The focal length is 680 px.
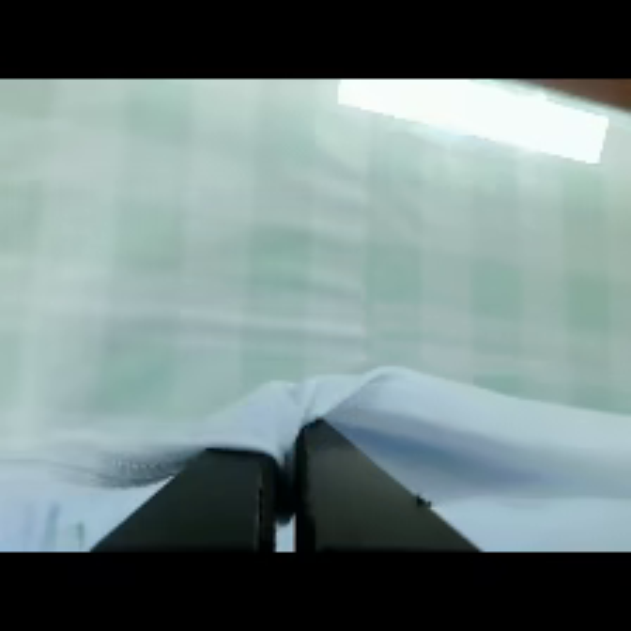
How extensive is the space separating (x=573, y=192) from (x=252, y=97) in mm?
247

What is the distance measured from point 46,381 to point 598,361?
14.38 inches

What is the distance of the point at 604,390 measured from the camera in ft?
1.55

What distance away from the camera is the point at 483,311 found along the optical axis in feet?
1.48

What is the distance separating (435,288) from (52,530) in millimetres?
269

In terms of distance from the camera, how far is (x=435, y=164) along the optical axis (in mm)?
460

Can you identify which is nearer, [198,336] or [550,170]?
[198,336]

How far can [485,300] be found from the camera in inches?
17.87

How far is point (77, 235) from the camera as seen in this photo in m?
0.37

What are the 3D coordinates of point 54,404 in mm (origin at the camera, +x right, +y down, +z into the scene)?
(-123, 40, 349)

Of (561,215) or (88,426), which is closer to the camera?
(88,426)

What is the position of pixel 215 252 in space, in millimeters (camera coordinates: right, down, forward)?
(-46, -43, 395)

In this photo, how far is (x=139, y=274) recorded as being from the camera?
37.7 cm

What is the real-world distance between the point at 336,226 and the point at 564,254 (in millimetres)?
177

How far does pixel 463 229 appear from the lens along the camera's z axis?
458mm

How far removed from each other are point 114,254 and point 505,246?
0.863 feet

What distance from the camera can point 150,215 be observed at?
1.266 feet

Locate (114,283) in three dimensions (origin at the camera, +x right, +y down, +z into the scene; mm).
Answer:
(-99, -24, 371)

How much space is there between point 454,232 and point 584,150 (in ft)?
0.46

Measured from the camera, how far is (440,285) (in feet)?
1.46

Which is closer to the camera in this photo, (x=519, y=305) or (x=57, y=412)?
(x=57, y=412)
